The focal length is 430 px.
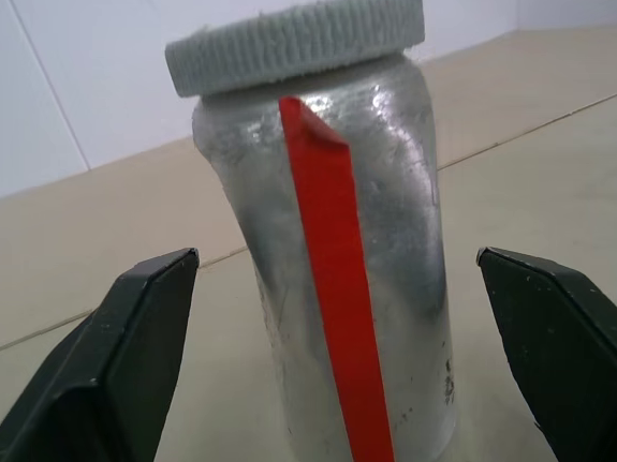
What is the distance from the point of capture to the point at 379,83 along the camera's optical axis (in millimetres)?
69

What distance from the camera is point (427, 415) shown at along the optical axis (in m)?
0.098

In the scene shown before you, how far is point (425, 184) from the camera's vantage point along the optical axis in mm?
77

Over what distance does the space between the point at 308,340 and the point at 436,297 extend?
0.028 metres

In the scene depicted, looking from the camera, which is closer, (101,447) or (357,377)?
(101,447)

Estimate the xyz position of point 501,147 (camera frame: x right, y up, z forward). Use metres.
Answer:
(0.132, 0.057, 0.291)

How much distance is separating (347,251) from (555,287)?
3.7 centimetres

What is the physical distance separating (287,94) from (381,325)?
1.82 inches

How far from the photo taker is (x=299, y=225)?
0.237ft

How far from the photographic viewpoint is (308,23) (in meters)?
0.061

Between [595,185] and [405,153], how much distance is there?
0.633 feet

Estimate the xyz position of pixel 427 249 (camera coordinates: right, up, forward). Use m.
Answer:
(0.023, -0.004, 0.082)

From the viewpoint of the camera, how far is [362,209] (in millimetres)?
73

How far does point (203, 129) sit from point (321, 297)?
0.121 feet

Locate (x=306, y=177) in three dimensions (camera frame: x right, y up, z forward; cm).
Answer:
(0.0, 0.9, 6.9)

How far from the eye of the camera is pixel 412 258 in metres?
0.080

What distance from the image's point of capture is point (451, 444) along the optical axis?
0.356 ft

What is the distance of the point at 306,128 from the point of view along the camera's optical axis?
0.066 m

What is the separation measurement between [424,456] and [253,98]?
92 mm

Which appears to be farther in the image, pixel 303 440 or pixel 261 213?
pixel 303 440
